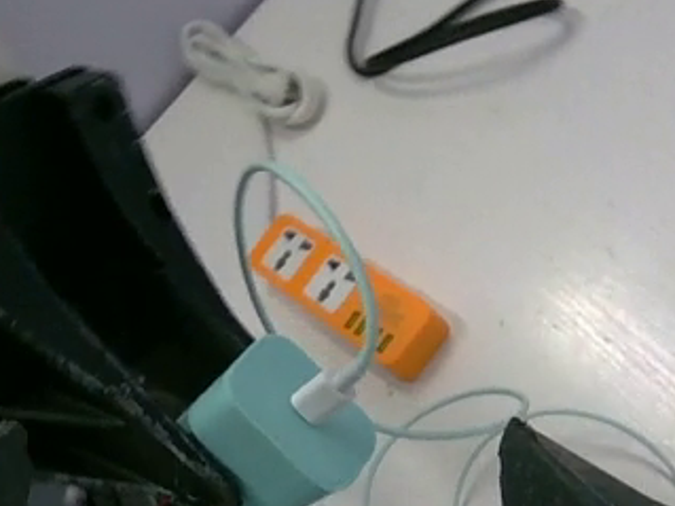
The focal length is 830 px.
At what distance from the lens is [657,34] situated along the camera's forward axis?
56.6cm

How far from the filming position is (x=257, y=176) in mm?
694

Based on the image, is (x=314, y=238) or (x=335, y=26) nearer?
(x=314, y=238)

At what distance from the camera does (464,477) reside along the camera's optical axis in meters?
0.492

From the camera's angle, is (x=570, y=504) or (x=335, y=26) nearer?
(x=570, y=504)

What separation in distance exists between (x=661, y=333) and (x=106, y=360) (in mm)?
355

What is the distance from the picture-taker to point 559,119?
1.882 ft

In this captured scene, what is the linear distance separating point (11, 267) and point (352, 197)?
43.4 centimetres

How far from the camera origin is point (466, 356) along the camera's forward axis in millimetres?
528

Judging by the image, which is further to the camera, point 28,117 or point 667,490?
point 667,490

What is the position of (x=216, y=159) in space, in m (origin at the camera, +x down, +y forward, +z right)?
(-0.080, 0.729, -0.106)

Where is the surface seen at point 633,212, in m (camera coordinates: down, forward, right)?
(-0.023, 0.517, 0.178)

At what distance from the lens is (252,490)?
0.698ft

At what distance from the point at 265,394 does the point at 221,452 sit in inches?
0.78

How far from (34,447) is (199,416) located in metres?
0.058

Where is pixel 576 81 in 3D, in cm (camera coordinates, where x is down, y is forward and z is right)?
(-11.3, 58.0, 15.9)

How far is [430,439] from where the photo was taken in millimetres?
512

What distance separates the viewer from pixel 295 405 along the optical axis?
0.210 meters

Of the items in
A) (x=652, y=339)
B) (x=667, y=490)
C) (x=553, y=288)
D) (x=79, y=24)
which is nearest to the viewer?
(x=667, y=490)

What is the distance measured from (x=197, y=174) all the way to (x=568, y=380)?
38.2 cm

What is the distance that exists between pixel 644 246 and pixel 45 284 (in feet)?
1.266

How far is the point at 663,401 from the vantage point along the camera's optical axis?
45.7 cm

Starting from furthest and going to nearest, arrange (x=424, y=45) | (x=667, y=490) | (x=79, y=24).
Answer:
(x=79, y=24) → (x=424, y=45) → (x=667, y=490)
